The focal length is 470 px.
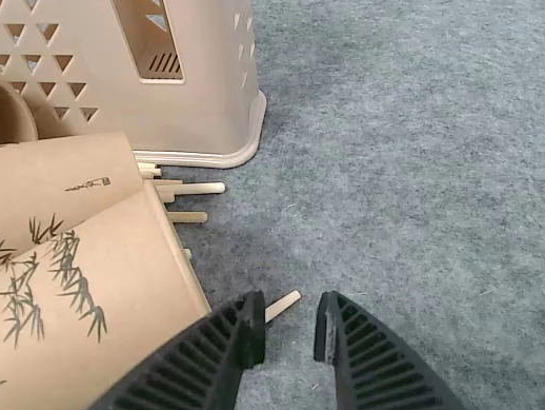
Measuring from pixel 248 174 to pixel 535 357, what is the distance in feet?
0.545

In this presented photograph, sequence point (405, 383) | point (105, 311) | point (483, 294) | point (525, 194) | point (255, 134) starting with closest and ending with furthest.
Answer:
point (405, 383) → point (105, 311) → point (483, 294) → point (525, 194) → point (255, 134)

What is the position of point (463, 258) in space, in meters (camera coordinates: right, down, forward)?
(0.092, 0.026, 0.223)

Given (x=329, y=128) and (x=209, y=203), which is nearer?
(x=209, y=203)

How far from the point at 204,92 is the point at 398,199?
0.372ft

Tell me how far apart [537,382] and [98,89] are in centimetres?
23.8

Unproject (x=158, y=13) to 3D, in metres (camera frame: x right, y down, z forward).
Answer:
(-0.067, -0.114, 0.289)

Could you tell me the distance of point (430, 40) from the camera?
0.341 metres

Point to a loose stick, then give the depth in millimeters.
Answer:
(283, 303), 213 millimeters

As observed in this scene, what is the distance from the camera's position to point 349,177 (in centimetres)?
26.2

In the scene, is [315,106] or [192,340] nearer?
[192,340]

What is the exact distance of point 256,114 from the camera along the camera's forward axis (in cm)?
28.4

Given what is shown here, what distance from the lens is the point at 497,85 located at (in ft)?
0.990

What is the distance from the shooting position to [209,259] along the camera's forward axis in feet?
0.770

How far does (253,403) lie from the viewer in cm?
18.9

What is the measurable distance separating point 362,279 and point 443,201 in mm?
65

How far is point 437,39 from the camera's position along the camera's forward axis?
1.115ft

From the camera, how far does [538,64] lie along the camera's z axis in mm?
312
